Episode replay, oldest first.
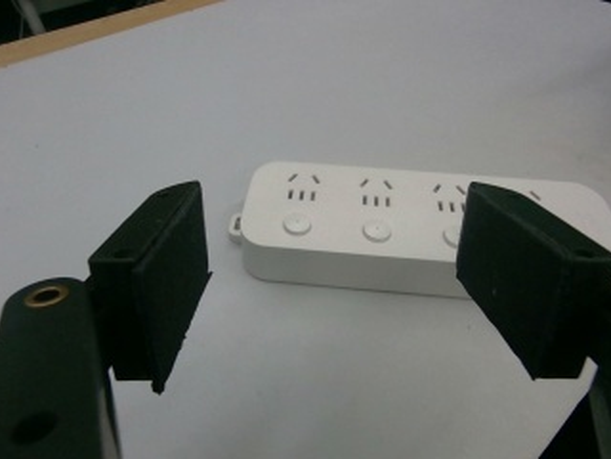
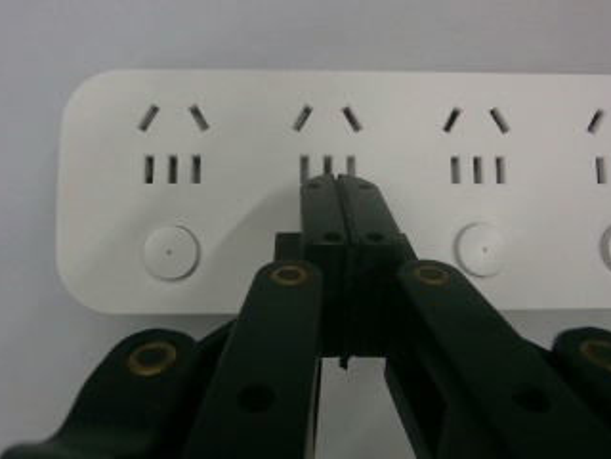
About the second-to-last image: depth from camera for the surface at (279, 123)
338 mm
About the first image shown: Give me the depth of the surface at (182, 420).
186 mm
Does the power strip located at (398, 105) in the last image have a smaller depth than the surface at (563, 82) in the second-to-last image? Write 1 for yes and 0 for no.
1
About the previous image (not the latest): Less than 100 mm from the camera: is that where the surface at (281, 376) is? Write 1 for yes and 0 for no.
0
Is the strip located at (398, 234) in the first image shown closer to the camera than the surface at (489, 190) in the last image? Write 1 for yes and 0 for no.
0
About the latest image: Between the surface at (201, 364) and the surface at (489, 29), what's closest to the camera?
the surface at (201, 364)
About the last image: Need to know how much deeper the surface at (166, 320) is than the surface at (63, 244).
28 mm
